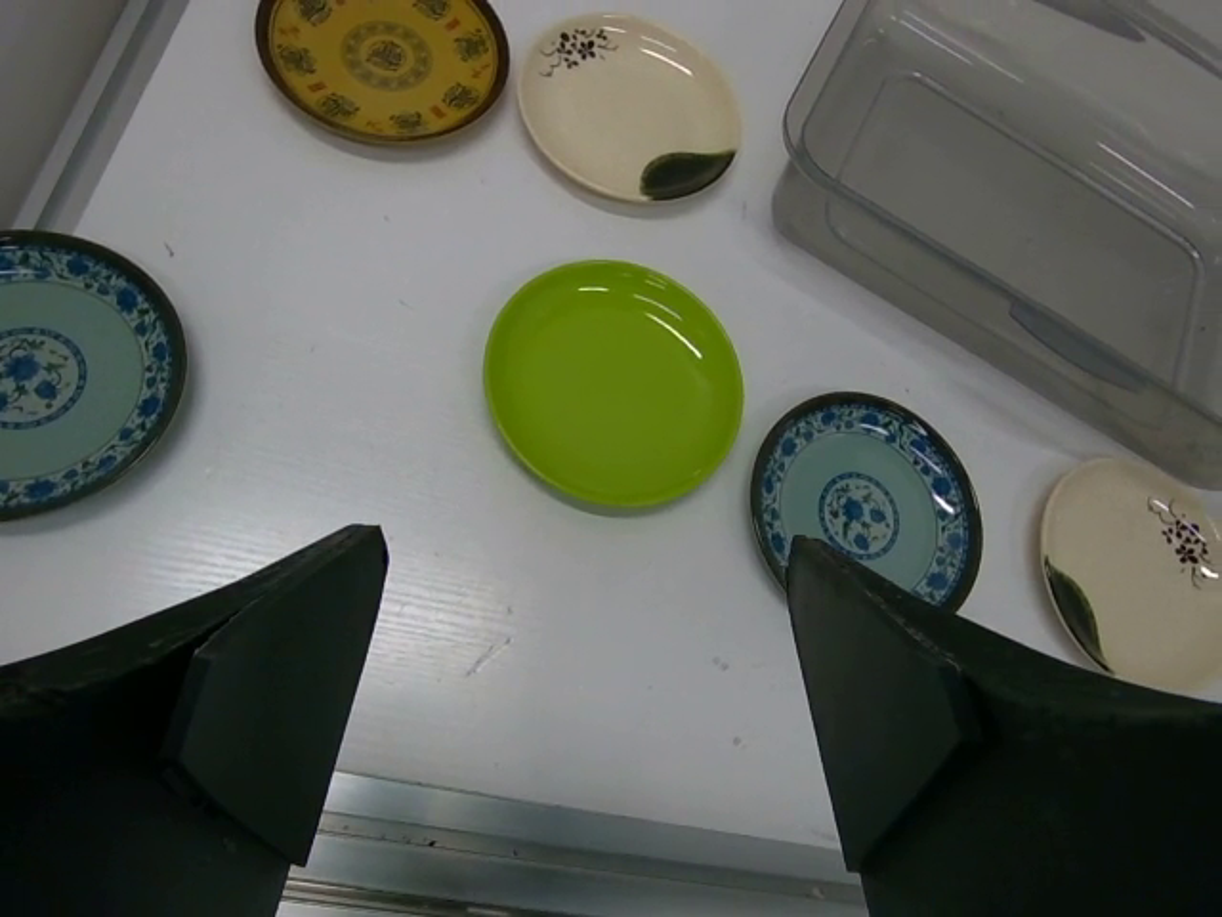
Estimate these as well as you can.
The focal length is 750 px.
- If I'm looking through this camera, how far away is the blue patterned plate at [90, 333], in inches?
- Looks like 14.7 in.
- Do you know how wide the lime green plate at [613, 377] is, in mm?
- Around 150 mm across.
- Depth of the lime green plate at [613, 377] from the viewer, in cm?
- 43.7 cm or so.
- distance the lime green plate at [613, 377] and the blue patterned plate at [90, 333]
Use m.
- It's about 0.272 m.
